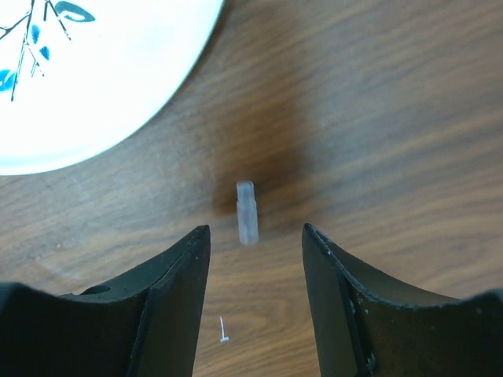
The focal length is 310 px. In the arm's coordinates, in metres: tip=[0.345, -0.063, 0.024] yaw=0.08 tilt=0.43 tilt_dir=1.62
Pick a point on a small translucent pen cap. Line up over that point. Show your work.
Small translucent pen cap: pixel (247, 204)
Where the gripper would land: (254, 217)
Gap right in the image ≈ -0.004 m
Gap up in the image ≈ 0.008 m
Image right, in the arm's axes = (cos(yaw), sin(yaw)) = (cos(0.08), sin(0.08)) = (0.997, 0.080)
Image up, in the arm's axes = (-sin(yaw), cos(yaw)) = (-0.080, 0.997)
Move = gap right × image right + gap up × image up = -0.004 × (0.997, 0.080) + 0.008 × (-0.080, 0.997) = (-0.005, 0.008) m
New position = tip + move = (0.345, -0.063) + (-0.005, 0.008) = (0.340, -0.055) m
Length of the move = √((-0.005)² + 0.008²) = 0.009 m
Already lined up (within 0.02 m)? 0.009 < 0.02, so yes
